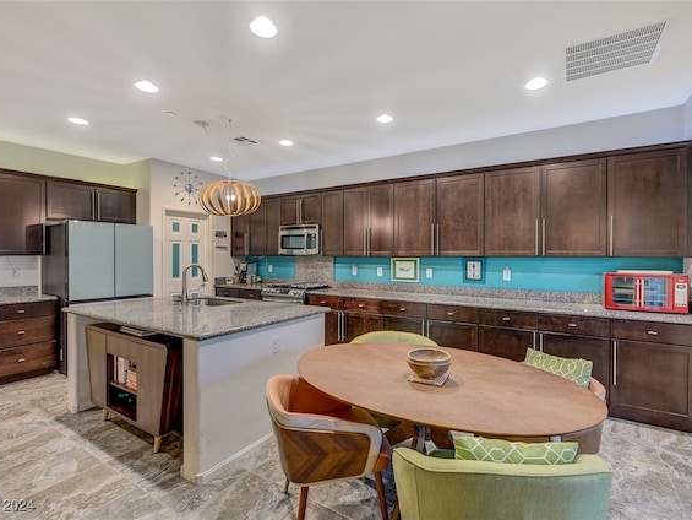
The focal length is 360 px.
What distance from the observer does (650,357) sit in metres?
2.76

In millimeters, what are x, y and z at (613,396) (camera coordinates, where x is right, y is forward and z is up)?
(2235, 2917, -1142)

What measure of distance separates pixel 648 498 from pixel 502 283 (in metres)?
2.29

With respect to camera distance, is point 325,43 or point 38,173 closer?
point 325,43

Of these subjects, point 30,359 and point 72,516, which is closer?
point 72,516

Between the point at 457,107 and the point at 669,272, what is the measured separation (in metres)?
2.29

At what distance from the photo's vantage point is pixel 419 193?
427 cm

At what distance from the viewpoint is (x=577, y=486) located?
100cm

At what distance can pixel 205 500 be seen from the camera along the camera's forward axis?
2038 millimetres

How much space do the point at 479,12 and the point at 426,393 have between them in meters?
2.05

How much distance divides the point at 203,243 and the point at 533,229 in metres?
4.88

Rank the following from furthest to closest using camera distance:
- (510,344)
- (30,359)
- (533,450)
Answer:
(30,359)
(510,344)
(533,450)

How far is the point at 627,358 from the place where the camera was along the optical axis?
285 cm

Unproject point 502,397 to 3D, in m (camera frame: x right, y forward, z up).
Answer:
(0.68, 1.53, -0.60)

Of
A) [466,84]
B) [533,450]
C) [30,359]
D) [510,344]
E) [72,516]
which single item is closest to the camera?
[533,450]

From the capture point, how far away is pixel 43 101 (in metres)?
3.25

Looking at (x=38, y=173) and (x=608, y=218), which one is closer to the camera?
(x=608, y=218)

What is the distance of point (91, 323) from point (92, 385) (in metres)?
0.57

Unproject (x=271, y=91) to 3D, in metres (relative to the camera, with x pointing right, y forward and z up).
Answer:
(-0.61, 2.96, 1.38)

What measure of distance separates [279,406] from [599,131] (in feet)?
12.8

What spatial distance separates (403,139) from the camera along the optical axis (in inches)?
164

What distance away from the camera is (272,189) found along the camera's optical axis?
6.22m

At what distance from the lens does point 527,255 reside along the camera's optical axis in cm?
358
